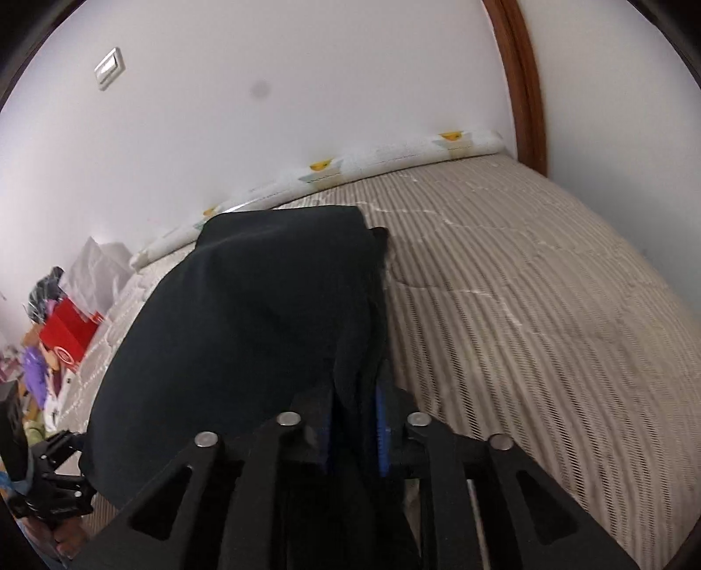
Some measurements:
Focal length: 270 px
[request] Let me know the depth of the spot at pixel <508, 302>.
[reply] 0.184 m.
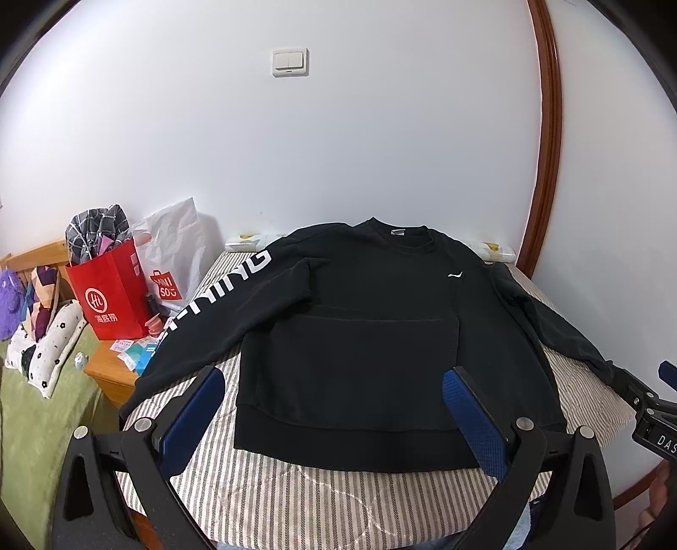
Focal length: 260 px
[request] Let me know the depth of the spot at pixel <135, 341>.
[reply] 0.544 m.
